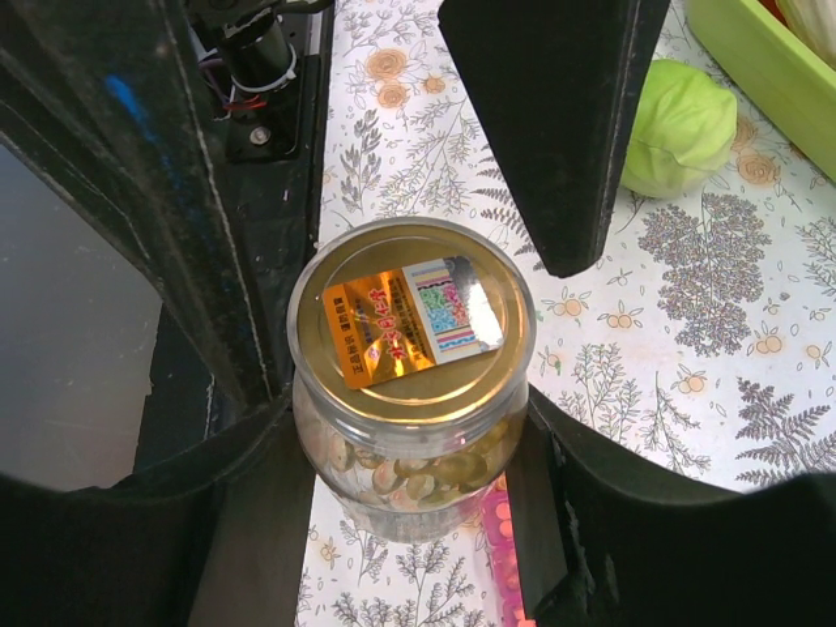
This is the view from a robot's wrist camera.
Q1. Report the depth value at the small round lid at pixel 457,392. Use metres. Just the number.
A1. 0.075

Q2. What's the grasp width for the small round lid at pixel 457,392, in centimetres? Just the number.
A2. 3.9

